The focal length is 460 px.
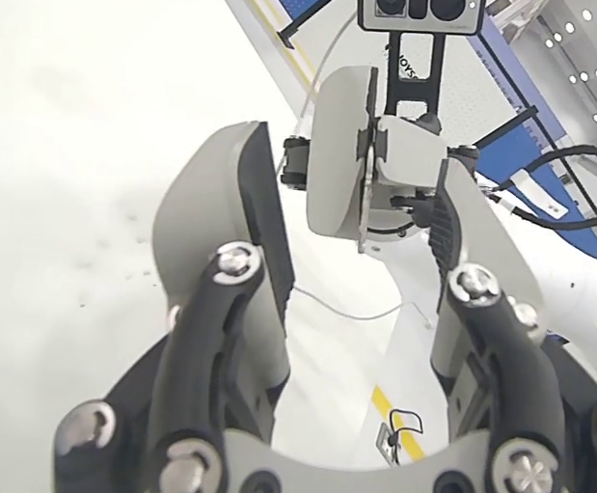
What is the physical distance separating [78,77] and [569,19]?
732.5 cm

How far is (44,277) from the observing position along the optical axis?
10.92 inches

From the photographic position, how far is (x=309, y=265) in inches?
20.66

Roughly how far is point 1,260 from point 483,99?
309.4 cm

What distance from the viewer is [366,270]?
659 mm

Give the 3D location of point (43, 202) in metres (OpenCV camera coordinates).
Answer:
(-0.152, -0.027, 0.295)

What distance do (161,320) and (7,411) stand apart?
106mm

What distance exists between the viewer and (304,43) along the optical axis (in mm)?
3222

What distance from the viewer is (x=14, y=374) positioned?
0.246 m

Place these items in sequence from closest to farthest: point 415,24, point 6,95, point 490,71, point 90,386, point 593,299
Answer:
1. point 415,24
2. point 90,386
3. point 6,95
4. point 593,299
5. point 490,71

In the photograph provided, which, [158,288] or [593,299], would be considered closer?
[158,288]

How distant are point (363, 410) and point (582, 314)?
23.5cm

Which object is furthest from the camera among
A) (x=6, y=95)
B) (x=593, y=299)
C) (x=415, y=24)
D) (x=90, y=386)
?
(x=593, y=299)

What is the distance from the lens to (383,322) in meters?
0.626

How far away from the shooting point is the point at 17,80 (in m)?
0.315

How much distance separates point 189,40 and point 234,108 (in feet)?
0.310

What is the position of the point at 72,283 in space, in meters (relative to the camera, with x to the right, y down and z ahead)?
(-0.129, 0.020, 0.289)

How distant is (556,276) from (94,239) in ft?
1.180

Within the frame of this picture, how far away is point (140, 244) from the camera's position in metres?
0.343

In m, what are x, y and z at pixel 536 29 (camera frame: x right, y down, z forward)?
(3.435, -3.117, 5.898)

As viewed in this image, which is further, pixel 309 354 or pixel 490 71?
pixel 490 71

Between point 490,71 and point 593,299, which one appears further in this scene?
point 490,71

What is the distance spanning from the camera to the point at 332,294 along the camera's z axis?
543 millimetres
